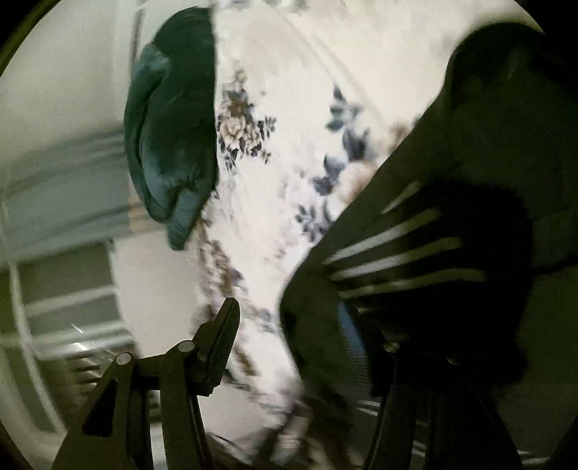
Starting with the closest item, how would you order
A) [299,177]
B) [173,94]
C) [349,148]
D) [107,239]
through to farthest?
[349,148], [299,177], [173,94], [107,239]

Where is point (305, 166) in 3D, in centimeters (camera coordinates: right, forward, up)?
(1.9, 23.6, 8.5)

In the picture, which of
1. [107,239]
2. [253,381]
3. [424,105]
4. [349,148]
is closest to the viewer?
[424,105]

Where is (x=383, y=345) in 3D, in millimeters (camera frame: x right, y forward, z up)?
(36, 73, -39)

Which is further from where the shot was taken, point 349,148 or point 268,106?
point 268,106

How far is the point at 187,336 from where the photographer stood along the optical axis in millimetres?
1271

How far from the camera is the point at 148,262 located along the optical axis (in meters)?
1.268

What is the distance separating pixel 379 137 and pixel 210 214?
525 mm

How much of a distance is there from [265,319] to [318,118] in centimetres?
35.4

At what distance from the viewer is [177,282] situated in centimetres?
131.6

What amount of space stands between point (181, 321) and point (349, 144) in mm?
1460

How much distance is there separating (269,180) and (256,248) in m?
0.125

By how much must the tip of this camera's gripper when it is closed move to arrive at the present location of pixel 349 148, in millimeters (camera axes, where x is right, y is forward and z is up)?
(53, 51, 122)

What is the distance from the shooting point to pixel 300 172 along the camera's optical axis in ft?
0.804

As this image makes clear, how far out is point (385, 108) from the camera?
0.138 meters

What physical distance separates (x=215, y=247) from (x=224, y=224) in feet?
0.408

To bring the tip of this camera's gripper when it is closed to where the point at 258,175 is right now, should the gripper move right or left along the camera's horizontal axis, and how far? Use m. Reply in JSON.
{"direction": "left", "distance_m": 0.046}

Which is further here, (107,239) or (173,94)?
(107,239)

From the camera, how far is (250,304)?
1.522 feet

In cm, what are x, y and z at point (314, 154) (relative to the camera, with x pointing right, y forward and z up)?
(2.7, 22.1, 9.3)

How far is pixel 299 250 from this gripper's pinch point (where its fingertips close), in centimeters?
15.2

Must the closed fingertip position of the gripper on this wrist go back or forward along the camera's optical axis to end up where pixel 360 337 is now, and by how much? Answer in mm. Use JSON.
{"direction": "back", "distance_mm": 49}

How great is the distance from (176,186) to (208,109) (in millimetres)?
199

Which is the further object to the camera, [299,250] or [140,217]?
[140,217]

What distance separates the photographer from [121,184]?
115.4 cm

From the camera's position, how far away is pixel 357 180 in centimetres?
18.3

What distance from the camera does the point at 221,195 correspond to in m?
0.486
